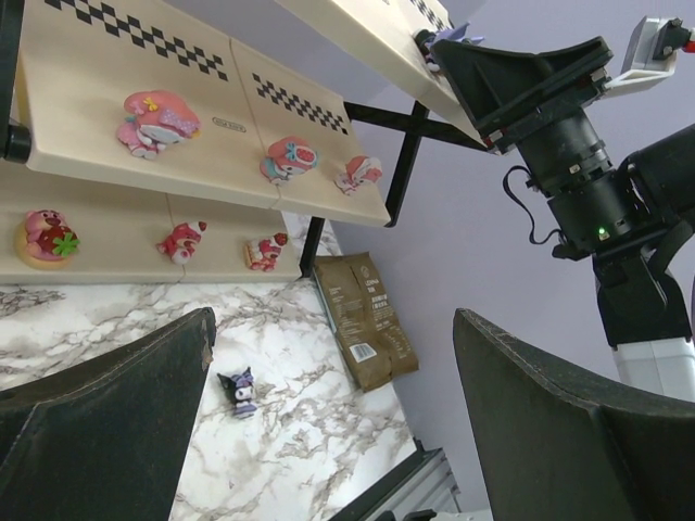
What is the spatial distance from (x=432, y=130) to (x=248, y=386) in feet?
1.53

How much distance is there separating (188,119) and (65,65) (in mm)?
111

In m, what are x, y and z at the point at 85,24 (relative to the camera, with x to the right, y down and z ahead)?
(-0.236, -0.215, 0.374)

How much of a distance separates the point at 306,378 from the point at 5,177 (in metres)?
0.48

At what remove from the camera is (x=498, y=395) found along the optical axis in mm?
103

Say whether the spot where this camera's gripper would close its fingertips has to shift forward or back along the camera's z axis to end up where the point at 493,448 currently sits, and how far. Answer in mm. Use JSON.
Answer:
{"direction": "back", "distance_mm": 42}

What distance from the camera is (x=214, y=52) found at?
0.50 meters

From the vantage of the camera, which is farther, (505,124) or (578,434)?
(505,124)

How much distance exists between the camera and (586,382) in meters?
0.08

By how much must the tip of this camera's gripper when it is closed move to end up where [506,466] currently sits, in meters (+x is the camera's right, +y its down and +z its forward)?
(0.043, 0.028, -0.050)

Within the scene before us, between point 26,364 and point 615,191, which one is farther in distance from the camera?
point 26,364

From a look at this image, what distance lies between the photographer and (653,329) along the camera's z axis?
33.2 centimetres

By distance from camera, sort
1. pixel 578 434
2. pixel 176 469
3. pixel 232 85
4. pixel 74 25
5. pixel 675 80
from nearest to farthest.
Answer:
pixel 578 434 < pixel 176 469 < pixel 74 25 < pixel 232 85 < pixel 675 80

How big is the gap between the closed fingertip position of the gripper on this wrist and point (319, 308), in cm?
66.0

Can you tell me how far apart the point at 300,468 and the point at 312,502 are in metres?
0.05

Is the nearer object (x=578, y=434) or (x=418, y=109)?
(x=578, y=434)

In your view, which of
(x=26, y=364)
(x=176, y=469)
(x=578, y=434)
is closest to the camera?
(x=578, y=434)

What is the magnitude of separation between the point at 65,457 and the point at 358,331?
76.4 centimetres

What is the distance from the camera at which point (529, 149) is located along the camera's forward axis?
346 millimetres

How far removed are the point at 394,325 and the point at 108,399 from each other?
83.7 centimetres

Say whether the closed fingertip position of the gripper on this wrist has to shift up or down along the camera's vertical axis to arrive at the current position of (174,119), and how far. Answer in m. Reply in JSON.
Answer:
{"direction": "up", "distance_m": 0.131}

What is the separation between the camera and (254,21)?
644 millimetres

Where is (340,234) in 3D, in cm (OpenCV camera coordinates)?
(-2.4, -7.3, 101.1)

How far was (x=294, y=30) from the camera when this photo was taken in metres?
0.69

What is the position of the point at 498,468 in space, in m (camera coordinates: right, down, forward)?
(0.037, 0.050, 0.104)

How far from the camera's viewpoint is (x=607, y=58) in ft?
0.96

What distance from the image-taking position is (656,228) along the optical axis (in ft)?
1.04
